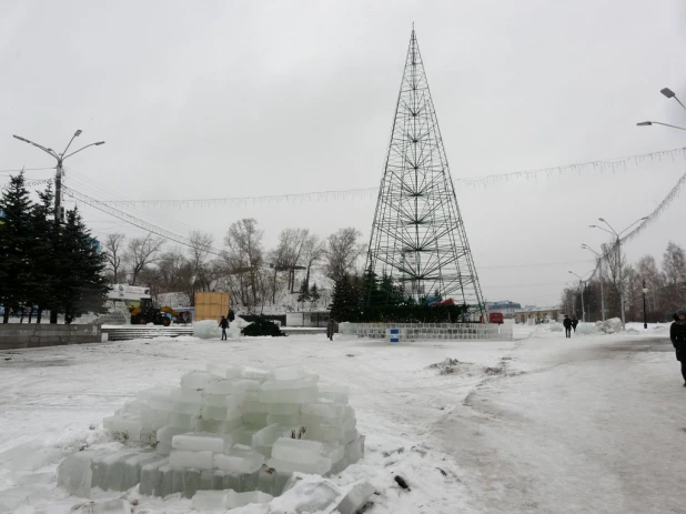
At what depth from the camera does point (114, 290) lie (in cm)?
4581

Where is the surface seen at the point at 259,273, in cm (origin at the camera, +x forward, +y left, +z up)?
(7581, 1323, -263)

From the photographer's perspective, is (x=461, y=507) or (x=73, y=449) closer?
(x=461, y=507)

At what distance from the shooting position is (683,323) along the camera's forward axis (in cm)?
964

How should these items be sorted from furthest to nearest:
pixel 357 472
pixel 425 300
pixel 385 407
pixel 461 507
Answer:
pixel 425 300 → pixel 385 407 → pixel 357 472 → pixel 461 507

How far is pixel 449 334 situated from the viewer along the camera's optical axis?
24.8m

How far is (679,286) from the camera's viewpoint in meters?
65.0

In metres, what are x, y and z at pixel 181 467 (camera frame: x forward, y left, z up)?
(4.58, 1.54, -2.01)

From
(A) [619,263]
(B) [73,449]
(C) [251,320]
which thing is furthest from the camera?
(C) [251,320]

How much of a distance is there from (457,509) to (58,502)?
12.1ft

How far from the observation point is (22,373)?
12883mm

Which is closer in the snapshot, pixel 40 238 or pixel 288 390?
pixel 288 390

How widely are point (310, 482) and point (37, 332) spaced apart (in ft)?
72.6

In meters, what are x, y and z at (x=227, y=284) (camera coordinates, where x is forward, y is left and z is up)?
(78.12, 18.87, -4.51)

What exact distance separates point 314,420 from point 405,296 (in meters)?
23.6

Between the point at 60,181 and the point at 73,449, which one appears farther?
the point at 60,181

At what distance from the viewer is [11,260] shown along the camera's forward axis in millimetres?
21266

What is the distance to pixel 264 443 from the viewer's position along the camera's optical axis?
185 inches

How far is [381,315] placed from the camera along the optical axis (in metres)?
27.0

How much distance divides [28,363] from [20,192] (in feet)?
39.1

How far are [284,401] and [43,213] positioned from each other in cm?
2554

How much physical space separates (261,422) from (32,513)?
2121mm

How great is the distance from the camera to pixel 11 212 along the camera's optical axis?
22750mm
